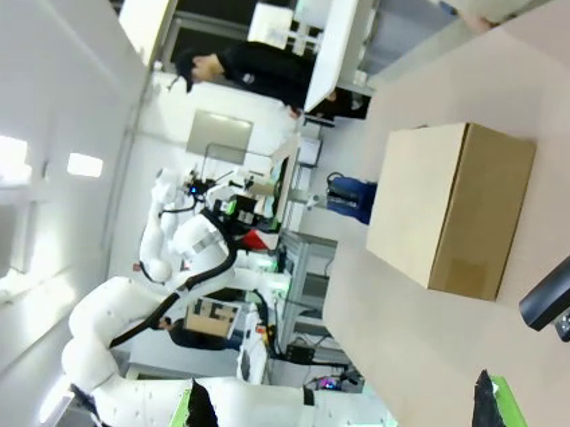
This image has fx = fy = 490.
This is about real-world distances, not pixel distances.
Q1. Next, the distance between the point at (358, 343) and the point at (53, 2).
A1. 3.10 meters

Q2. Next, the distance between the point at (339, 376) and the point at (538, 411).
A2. 2.50 meters

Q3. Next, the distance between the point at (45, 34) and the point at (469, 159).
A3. 3.27 meters

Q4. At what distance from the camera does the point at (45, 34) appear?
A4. 2.92 meters

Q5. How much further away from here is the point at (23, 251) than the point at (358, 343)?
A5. 2.40 meters

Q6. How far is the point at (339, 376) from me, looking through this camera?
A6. 2.75 meters

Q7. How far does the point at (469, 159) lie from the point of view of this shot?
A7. 0.49 meters

